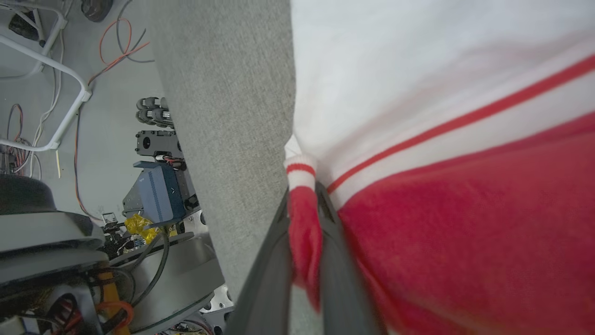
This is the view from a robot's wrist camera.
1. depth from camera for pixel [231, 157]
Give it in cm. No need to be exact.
around 14 cm
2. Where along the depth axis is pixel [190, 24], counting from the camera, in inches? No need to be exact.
around 6 in
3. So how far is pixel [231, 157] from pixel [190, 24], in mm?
around 92 mm
